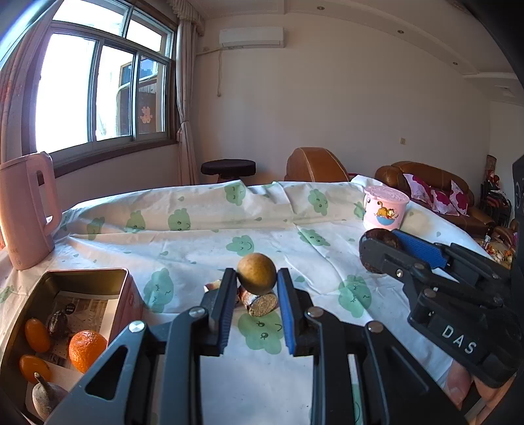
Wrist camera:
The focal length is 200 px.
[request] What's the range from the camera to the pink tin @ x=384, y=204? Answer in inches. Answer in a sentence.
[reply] The distance between the lens and the pink tin @ x=384, y=204 is 12.7 in.
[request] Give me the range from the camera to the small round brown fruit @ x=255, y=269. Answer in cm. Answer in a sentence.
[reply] The z-distance from the camera to the small round brown fruit @ x=255, y=269 is 11.4 cm.
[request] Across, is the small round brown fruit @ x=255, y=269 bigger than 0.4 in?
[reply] Yes
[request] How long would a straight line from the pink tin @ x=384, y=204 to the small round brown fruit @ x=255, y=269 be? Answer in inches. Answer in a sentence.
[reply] The 3D distance between the pink tin @ x=384, y=204 and the small round brown fruit @ x=255, y=269 comes to 12.9 in.
